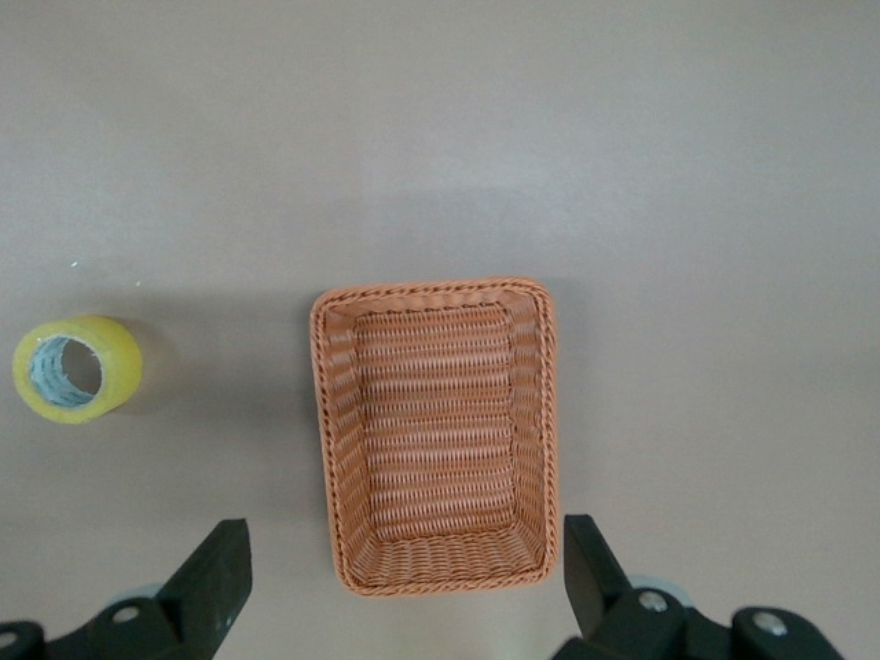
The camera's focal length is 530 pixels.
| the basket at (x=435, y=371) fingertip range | 17 inches |
